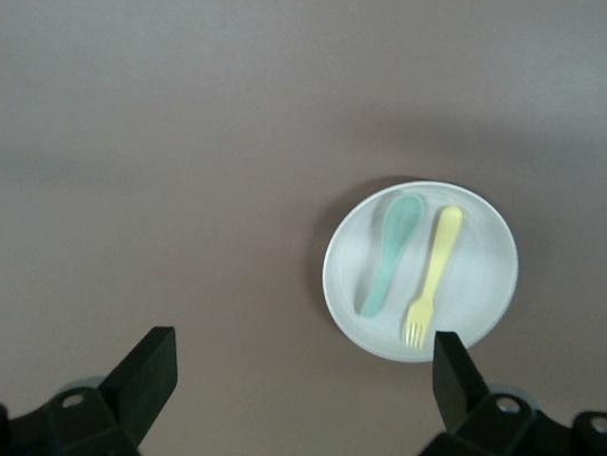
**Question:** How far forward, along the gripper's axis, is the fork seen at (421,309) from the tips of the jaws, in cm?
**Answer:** 30.4 centimeters

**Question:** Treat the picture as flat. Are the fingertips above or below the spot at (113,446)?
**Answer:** above

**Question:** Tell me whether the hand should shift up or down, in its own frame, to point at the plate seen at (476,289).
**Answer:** down

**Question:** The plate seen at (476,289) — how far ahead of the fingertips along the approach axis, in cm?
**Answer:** 30.8 centimeters

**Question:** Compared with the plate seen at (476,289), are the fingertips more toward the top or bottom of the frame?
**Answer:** bottom

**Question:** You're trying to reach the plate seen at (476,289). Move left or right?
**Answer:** right

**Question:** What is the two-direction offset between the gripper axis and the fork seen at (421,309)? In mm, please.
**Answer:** right by 106 millimeters and down by 95 millimeters

